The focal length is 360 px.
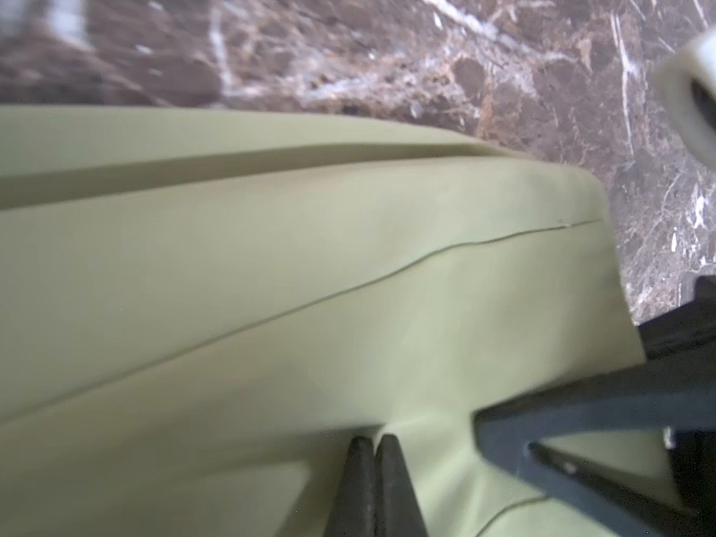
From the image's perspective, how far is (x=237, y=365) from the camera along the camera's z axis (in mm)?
80

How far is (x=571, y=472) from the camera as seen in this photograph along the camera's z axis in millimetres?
107

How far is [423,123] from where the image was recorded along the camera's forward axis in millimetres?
117

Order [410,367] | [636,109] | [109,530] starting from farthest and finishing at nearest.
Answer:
[636,109]
[410,367]
[109,530]

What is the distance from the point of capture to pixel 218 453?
80 millimetres

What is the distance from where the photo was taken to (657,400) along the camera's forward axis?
0.085m

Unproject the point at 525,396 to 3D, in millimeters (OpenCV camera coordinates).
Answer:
(54, 38, 113)

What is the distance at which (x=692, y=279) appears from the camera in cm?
22.7

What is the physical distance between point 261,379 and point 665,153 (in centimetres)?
26.1

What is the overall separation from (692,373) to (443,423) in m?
0.065

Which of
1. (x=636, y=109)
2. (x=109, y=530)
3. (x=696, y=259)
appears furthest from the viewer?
(x=696, y=259)

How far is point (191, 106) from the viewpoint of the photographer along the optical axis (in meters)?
0.084

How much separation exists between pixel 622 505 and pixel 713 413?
39mm

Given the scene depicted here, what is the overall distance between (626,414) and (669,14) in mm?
253

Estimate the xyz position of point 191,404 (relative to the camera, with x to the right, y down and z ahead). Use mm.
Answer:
(-34, 26, 76)

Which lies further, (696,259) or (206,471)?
(696,259)

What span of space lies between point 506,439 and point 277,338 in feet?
0.265

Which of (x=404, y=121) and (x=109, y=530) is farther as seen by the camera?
(x=404, y=121)

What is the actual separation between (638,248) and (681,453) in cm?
12.1

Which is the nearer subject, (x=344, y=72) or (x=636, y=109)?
(x=344, y=72)

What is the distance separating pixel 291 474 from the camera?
0.287 ft

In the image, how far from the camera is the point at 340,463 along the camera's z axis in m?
0.093

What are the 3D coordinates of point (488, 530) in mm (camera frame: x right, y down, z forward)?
(44, 82, 121)
